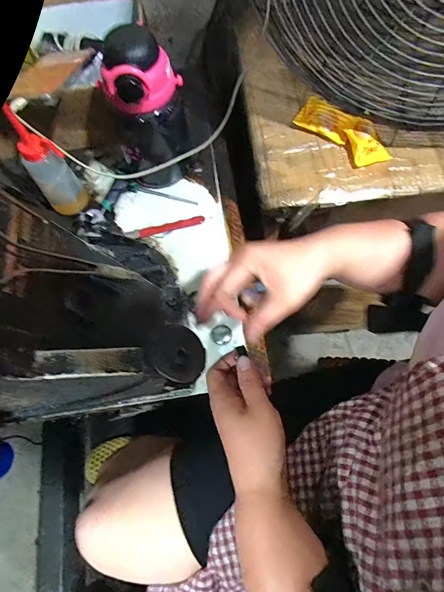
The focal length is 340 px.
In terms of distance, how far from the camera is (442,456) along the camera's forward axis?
0.209 metres

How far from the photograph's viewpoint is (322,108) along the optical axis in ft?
1.526

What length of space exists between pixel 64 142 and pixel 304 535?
58.5 centimetres

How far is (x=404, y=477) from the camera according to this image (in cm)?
22.5

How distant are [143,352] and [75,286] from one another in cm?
8.0

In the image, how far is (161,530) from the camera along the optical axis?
416 millimetres

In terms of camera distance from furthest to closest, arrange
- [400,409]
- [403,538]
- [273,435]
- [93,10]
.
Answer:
[93,10], [273,435], [400,409], [403,538]

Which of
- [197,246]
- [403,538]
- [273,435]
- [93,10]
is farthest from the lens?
[93,10]

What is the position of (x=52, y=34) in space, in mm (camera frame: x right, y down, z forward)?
(-260, -401, 526)

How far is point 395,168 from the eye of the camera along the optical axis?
1.493ft

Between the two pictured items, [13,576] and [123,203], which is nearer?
[123,203]

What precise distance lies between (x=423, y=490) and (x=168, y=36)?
80.2cm

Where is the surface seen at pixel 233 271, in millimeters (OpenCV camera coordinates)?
(10, -23, 321)

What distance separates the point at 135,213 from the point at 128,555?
43.9cm

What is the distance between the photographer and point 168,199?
50.4cm

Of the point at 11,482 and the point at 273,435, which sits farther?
the point at 11,482

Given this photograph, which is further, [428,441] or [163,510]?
[163,510]

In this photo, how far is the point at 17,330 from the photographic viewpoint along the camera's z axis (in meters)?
0.224

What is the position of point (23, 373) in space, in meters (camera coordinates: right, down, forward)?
(-0.127, 0.050, 0.220)

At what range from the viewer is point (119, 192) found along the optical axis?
50.2 cm

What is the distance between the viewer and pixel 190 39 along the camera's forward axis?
0.671 m

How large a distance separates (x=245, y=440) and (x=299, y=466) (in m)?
0.126

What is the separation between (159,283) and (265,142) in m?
0.244
